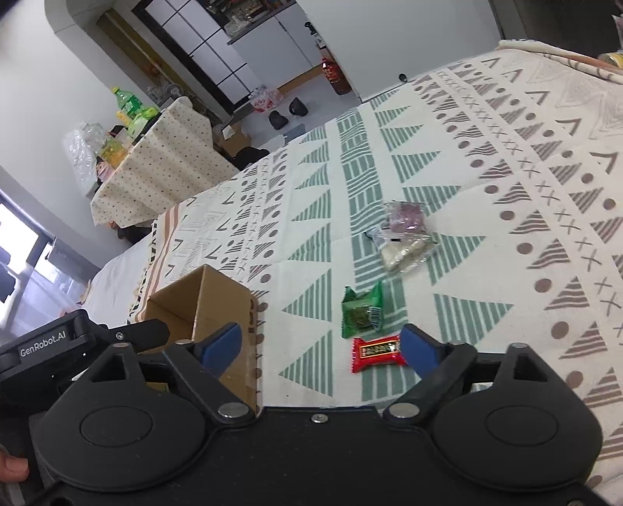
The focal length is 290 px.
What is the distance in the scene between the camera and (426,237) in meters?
0.269

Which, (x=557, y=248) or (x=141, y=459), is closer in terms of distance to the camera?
(x=141, y=459)

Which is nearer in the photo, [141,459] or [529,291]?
[141,459]

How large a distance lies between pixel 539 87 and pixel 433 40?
116.0 cm

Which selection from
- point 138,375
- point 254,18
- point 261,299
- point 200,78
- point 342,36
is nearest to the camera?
point 138,375

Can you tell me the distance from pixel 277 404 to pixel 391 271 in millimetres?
189

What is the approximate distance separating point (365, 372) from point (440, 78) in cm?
53.5

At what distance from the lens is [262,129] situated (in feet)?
7.000

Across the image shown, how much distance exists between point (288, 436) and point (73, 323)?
0.463 ft

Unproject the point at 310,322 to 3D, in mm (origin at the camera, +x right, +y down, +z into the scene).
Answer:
(-11, 75, 326)

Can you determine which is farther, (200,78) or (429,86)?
(200,78)

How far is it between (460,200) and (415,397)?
29.8 cm

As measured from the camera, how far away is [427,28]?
103.3 centimetres

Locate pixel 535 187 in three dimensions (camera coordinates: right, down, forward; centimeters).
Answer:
(24.3, -7.7, 25.3)

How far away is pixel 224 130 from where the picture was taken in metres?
2.075

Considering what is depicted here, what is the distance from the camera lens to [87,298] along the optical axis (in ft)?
3.490

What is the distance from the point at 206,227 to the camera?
656 millimetres

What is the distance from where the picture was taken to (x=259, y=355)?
33.6 cm

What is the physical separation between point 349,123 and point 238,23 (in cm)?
249.9

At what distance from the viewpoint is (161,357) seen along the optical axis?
0.078 m

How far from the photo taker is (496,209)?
272 millimetres

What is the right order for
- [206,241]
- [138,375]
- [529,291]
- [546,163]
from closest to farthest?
[138,375]
[529,291]
[546,163]
[206,241]

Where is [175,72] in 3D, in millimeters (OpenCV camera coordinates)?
(-1621, -2072, 2488)
